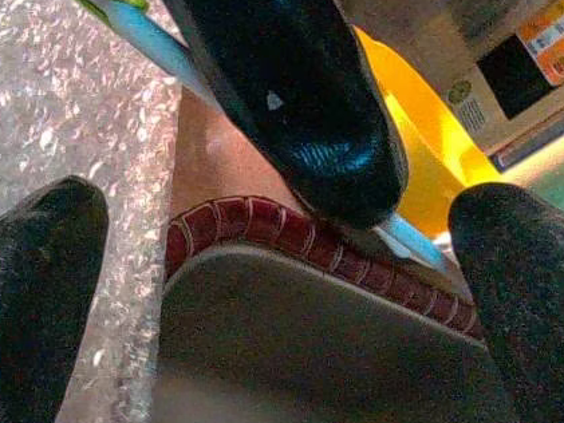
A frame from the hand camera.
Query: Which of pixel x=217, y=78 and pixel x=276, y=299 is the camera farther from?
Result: pixel x=276, y=299
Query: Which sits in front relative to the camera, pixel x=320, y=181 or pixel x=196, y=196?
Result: pixel x=320, y=181
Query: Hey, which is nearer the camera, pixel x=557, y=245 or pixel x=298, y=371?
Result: pixel x=557, y=245
